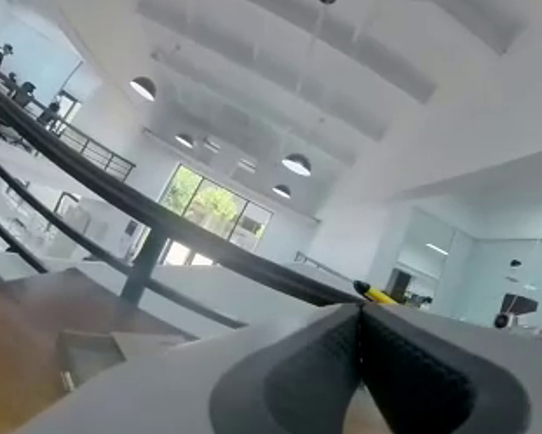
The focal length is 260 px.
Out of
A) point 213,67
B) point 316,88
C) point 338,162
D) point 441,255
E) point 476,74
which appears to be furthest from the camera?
point 338,162

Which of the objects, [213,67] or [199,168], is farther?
[199,168]

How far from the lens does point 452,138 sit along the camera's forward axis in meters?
2.09

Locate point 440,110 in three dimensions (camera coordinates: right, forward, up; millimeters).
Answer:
(1982, 2542, 1292)

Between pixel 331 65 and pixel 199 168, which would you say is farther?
pixel 199 168

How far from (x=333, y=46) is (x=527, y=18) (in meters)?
2.33

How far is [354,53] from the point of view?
2933 mm

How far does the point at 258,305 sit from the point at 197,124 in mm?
6565

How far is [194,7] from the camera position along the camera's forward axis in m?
3.84

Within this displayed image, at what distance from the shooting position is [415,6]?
1869 mm

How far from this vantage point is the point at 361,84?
3.58 meters

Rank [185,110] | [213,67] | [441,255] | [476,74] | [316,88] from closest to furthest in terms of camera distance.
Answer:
[476,74]
[441,255]
[316,88]
[213,67]
[185,110]

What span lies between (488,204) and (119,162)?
9.40m

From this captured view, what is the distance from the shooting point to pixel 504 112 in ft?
4.60

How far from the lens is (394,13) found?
2.13m

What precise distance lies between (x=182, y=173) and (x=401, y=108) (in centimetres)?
644.7

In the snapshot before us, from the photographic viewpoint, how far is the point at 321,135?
5549 millimetres

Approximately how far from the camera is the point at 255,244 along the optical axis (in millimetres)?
7729

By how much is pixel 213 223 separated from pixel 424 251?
19.281ft

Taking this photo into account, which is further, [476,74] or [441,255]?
[441,255]

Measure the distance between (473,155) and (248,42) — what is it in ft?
13.37

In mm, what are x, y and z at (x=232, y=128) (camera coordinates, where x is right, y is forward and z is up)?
(-1110, 7118, 2365)

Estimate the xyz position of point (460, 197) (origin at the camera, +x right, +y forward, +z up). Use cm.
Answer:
(299.1, 344.8, 24.8)
